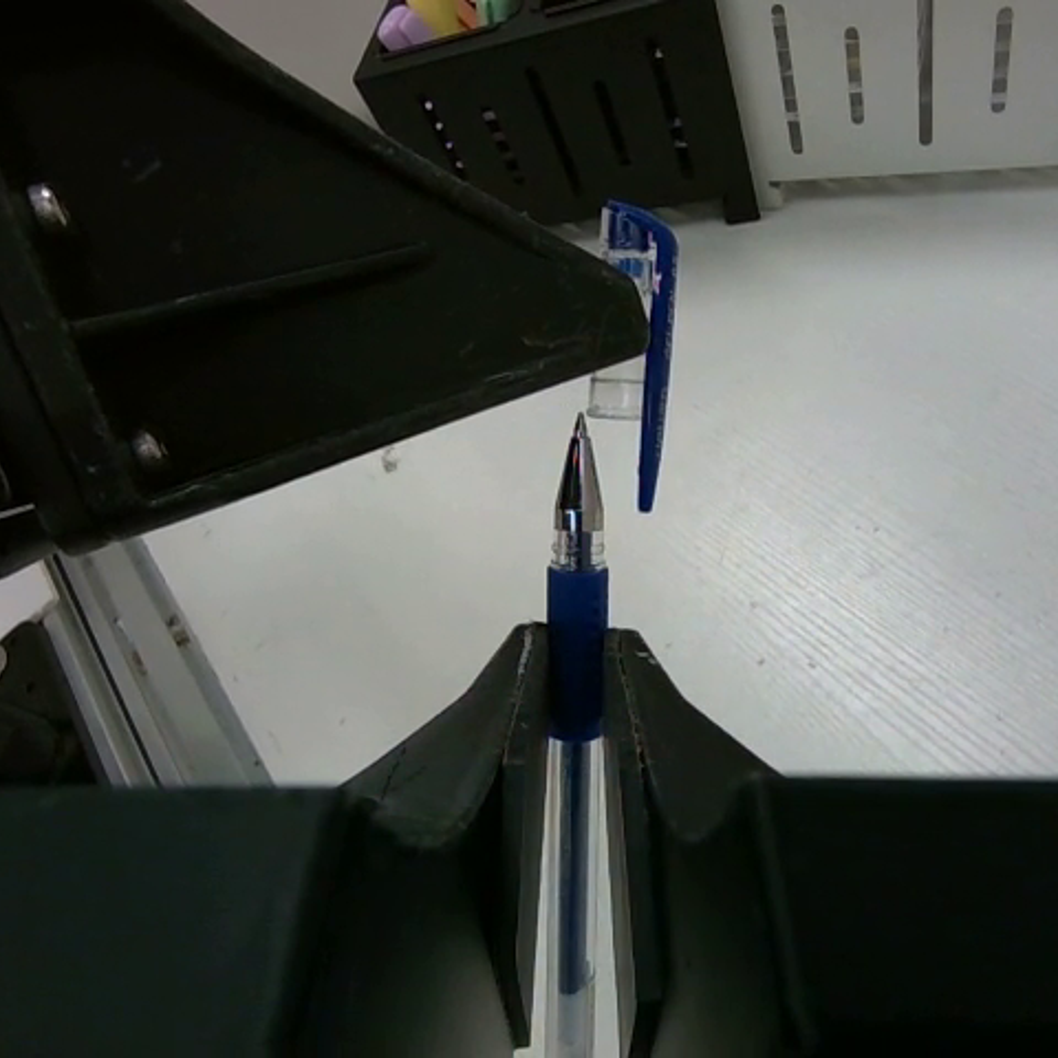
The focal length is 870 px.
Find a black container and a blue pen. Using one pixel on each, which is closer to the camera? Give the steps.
Black container: pixel (565, 109), depth: about 43.5 cm
Blue pen: pixel (578, 567), depth: about 14.3 cm
Compare the depths: 14.3 < 43.5
Answer: blue pen
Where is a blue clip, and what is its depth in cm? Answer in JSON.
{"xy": [633, 232], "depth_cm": 14.0}
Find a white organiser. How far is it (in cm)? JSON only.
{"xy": [854, 87], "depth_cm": 40.2}
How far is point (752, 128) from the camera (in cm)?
43.7
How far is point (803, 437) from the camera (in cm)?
39.8
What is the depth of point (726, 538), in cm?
38.4
